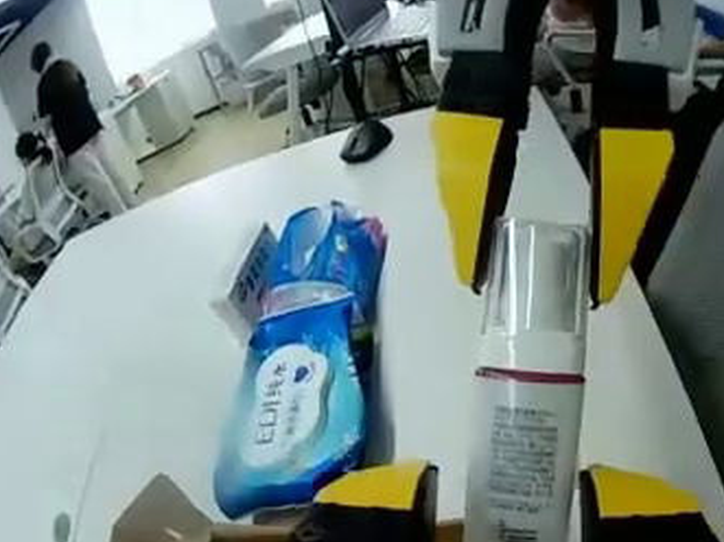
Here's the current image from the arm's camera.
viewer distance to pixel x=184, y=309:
55.7 centimeters.
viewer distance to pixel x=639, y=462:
22.5 centimeters.
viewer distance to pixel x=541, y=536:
9.4 centimeters.
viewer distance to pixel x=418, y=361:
35.7 centimeters.
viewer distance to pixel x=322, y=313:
38.9 centimeters.
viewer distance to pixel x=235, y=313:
42.5 centimeters.
